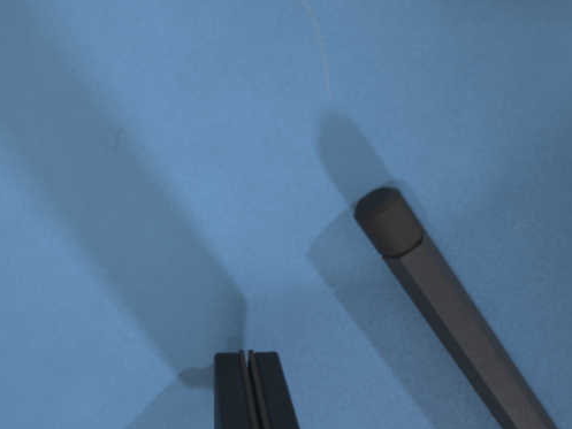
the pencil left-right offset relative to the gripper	3.6 cm right
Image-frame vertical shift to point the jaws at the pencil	up
